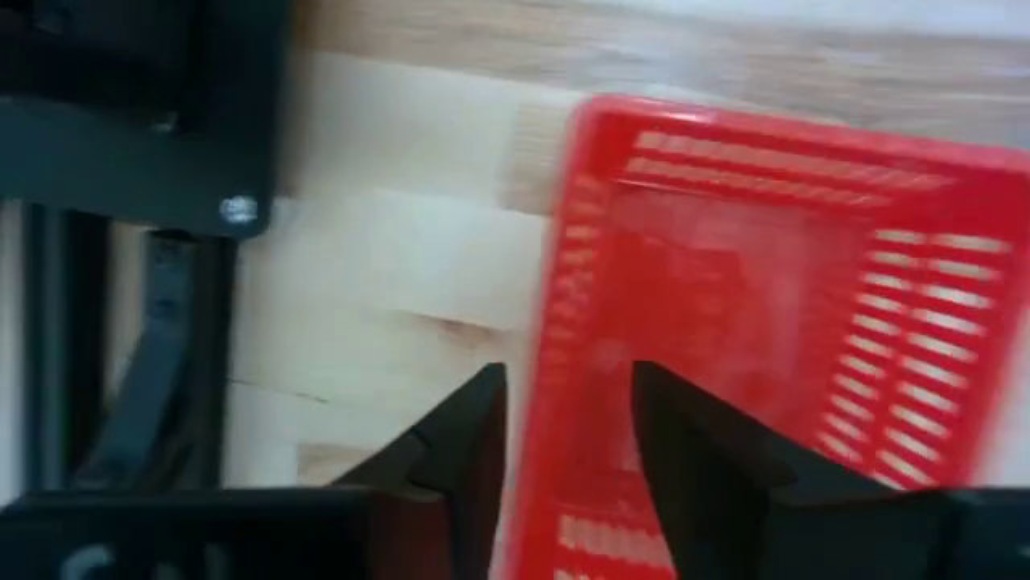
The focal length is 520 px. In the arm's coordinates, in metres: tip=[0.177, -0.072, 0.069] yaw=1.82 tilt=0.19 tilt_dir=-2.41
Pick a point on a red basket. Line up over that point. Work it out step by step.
Red basket: at (789, 260)
Spot straight below the gripper: (569, 307)
Gap right in the image ≈ 0.077 m
Gap up in the image ≈ 0.019 m
Image right, in the arm's axes = (cos(yaw), sin(yaw)) = (cos(1.82), sin(1.82)) = (-0.247, 0.969)
Image up, in the arm's axes = (-sin(yaw), cos(yaw)) = (-0.969, -0.247)
Move = gap right · image right + gap up · image up = 0.077 · (-0.247, 0.969) + 0.019 · (-0.969, -0.247) = (-0.037, 0.070) m
Target = tip + move = (0.177, -0.072) + (-0.037, 0.070) = (0.140, -0.002) m
Distance to move = √((-0.037)² + 0.070²) = 0.079 m
Already lined up (within 0.02 m)? 0.079 ≥ 0.02, so no
